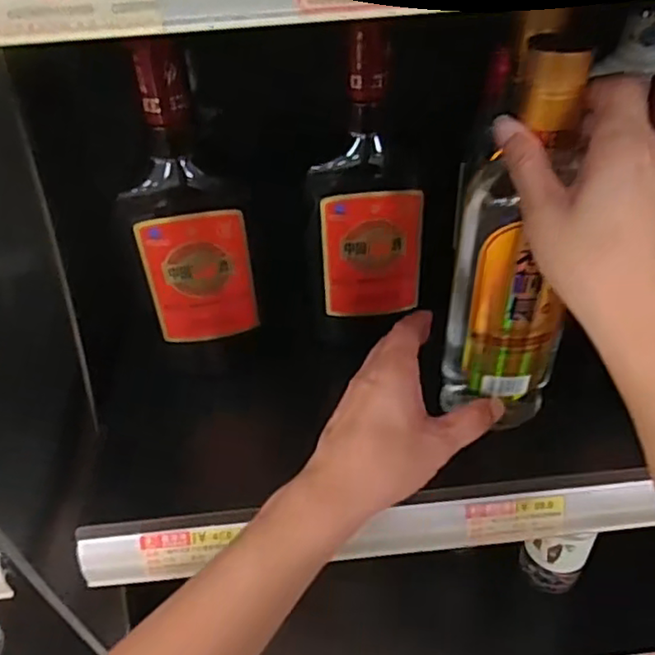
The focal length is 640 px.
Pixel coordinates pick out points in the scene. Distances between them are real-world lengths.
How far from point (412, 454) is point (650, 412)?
0.119m

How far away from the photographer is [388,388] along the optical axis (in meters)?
0.358

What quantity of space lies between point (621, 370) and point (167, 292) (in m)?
0.298

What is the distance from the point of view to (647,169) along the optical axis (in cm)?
28.2

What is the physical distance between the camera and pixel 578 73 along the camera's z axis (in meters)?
0.312

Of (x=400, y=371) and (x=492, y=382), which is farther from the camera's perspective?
(x=492, y=382)

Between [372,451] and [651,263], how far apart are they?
159mm

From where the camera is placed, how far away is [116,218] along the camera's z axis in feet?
1.419

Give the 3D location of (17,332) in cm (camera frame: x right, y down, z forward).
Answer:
(-22.4, 0.3, 46.2)

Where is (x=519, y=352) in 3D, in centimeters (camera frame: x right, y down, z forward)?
(12.8, 1.7, 42.6)

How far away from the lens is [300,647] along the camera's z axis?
2.639 feet

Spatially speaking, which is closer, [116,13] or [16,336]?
[116,13]

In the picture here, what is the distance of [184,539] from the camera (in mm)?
397

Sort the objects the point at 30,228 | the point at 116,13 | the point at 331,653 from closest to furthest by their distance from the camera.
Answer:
the point at 116,13 → the point at 30,228 → the point at 331,653

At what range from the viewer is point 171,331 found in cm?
47.1

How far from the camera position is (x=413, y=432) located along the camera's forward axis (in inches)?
13.64

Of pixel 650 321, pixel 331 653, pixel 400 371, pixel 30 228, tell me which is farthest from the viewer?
pixel 331 653

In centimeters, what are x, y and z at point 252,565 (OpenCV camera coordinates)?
(-3.6, 11.4, 30.6)

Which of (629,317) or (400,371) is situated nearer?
(629,317)

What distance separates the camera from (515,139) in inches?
12.87

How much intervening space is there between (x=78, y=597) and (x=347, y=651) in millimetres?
457

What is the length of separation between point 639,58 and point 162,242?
1.182 feet

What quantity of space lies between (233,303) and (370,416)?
16.5 cm
